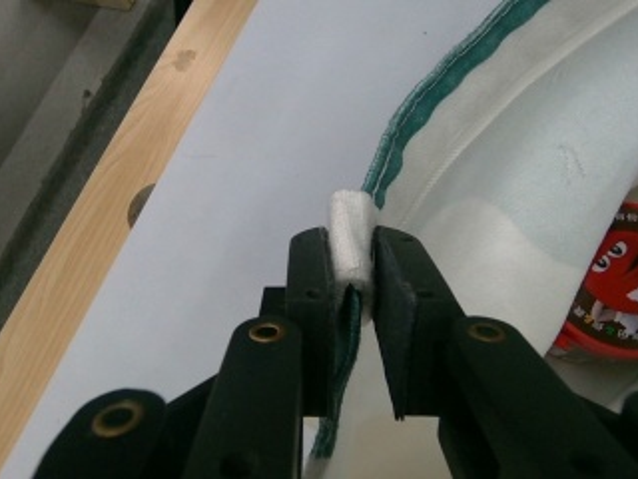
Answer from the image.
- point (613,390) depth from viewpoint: 215 millimetres
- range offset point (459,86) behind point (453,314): 53 millimetres
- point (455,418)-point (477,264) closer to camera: point (455,418)
